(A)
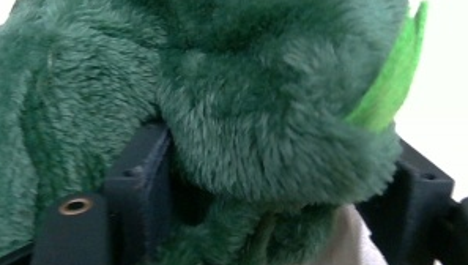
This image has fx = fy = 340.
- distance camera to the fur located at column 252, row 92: 0.077 meters
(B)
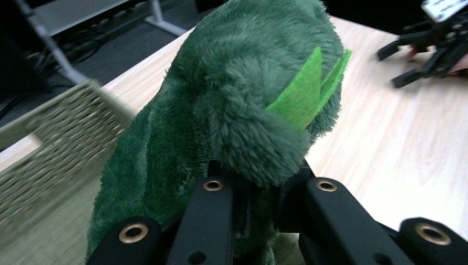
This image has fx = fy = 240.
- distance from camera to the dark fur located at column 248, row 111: 0.073 meters
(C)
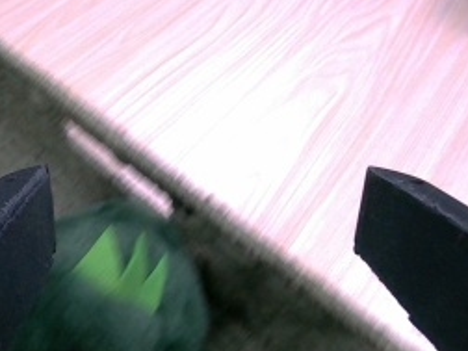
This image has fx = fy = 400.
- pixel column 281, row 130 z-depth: 0.332 meters
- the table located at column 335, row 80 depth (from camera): 0.369 meters
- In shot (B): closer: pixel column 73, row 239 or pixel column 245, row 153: Pixel column 245, row 153
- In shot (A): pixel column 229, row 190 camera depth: 0.079 meters
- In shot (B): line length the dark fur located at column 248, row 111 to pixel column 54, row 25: 1.744 meters
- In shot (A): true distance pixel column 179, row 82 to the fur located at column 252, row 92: 0.021 meters
